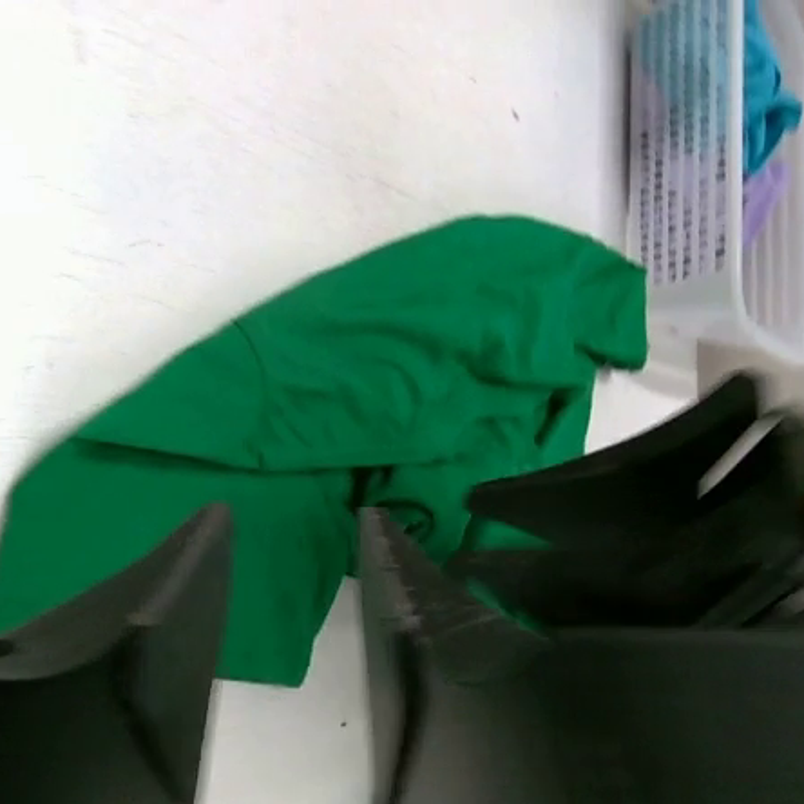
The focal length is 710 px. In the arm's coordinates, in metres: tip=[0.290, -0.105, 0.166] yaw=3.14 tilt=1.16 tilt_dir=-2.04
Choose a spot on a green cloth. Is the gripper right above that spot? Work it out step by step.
Green cloth: pixel (426, 370)
Spot straight below the gripper: (1, 508)
Error right in the image ≈ 0.233 m
Error up in the image ≈ 0.077 m
Image right, in the arm's axes = (cos(yaw), sin(yaw)) = (cos(3.14), sin(3.14)) = (-1.000, 0.002)
Image up, in the arm's axes = (-sin(yaw), cos(yaw)) = (-0.002, -1.000)
Move = error right · image right + error up · image up = 0.233 · (-1.000, 0.002) + 0.077 · (-0.002, -1.000) = (-0.233, -0.077) m
Goal = tip + move = (0.290, -0.105) + (-0.233, -0.077) = (0.057, -0.182) m
Distance to move = √((-0.233)² + (-0.077)²) = 0.245 m
Lined up (within 0.02 m)? 0.245 ≥ 0.02, so no
